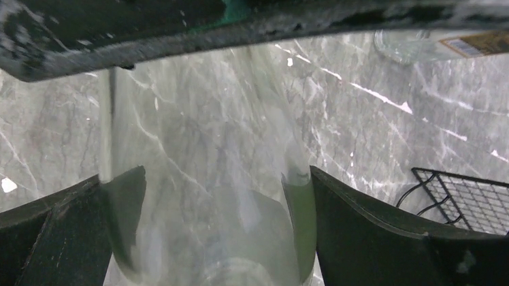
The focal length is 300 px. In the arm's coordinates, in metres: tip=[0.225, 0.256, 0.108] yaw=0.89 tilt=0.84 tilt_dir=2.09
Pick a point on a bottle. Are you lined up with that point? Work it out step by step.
Bottle: at (412, 47)
Where the gripper would land if lowered vertically: (173, 146)
Error right in the image: about 0.231 m
Error up in the image: about 0.089 m
Image right, in the arm's axes = (cos(yaw), sin(yaw)) = (cos(0.89), sin(0.89)) = (0.629, 0.777)
Image up, in the arm's axes = (-sin(yaw), cos(yaw)) = (-0.777, 0.629)
Move = error right * image right + error up * image up = 0.231 * (0.629, 0.777) + 0.089 * (-0.777, 0.629) = (0.076, 0.235) m
New position = tip + move = (0.225, 0.256) + (0.076, 0.235) = (0.301, 0.491) m
Distance to move = sqrt(0.076^2 + 0.235^2) = 0.247 m
Lined up (within 0.02 m)? 0.247 >= 0.02, so no
